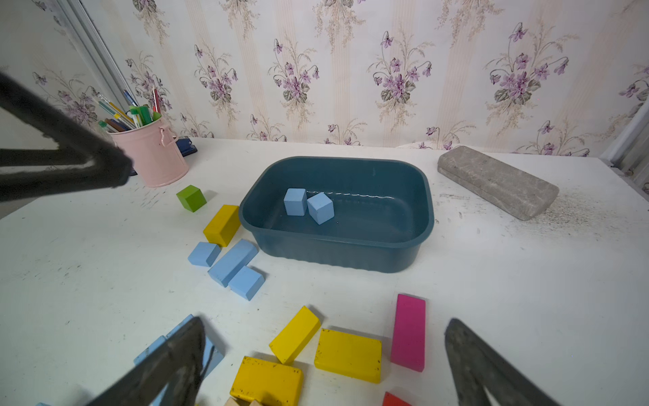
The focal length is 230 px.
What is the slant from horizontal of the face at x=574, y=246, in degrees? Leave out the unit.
0

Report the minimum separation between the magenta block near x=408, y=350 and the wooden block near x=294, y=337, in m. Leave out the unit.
0.074

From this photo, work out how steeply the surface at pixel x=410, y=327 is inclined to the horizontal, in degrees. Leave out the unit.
4

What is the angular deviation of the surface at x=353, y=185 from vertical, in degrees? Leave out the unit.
30

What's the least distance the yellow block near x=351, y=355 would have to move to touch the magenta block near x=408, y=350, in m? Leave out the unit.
0.011

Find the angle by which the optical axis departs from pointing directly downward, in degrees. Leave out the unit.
51

